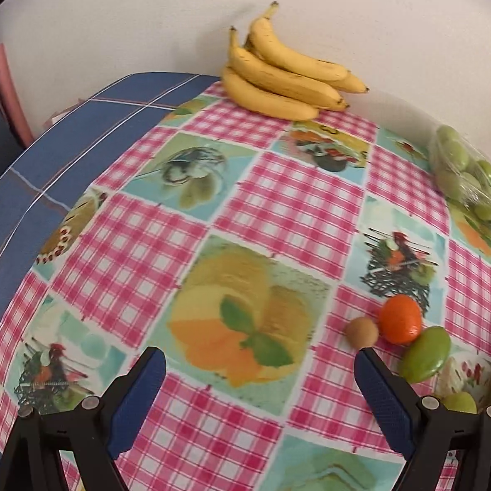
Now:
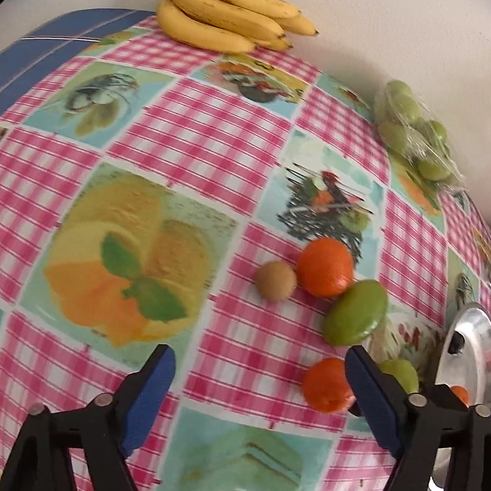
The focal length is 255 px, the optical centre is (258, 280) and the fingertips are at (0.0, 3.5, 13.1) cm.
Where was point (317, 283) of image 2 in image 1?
[394, 333]
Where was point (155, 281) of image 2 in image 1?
[267, 335]
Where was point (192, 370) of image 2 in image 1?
[296, 404]
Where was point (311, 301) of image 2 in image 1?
[389, 347]
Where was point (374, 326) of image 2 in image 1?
[439, 364]
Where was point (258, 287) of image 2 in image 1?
[348, 338]
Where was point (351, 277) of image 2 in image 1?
[421, 325]
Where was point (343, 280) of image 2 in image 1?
[414, 329]
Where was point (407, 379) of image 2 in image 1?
[466, 409]
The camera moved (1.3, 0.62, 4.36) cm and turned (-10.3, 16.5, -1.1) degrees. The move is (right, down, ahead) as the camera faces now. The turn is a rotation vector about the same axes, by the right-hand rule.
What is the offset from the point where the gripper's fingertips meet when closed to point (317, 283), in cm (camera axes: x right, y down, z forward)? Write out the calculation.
Match in image 1: (394, 333)
Lens distortion: too large to triangulate
Depth by eye ~ 15.3 cm
Right of the camera = (x - centre x) * depth / focal length = (317 - 258) * 15.3 / 255 = 3.5 cm
Down from the camera = (y - centre y) * depth / focal length = (283 - 280) * 15.3 / 255 = 0.2 cm
Offset = (right, down, depth) - fingertips = (3.5, 0.2, 15.3) - (0.0, 3.5, 13.1) = (3.5, -3.3, 2.2) cm
Between the fingers? no
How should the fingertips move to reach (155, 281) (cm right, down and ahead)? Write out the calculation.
Match in image 1: (267, 335)
Lens distortion: too large to triangulate
Depth by eye ~ 14.3 cm
Right of the camera ~ -6.1 cm
Down from the camera ~ 0.0 cm
Offset = (right, down, depth) - fingertips = (-6.1, 0.0, 14.3) - (0.0, 3.5, 13.1) = (-6.1, -3.5, 1.2) cm
Between the fingers? no
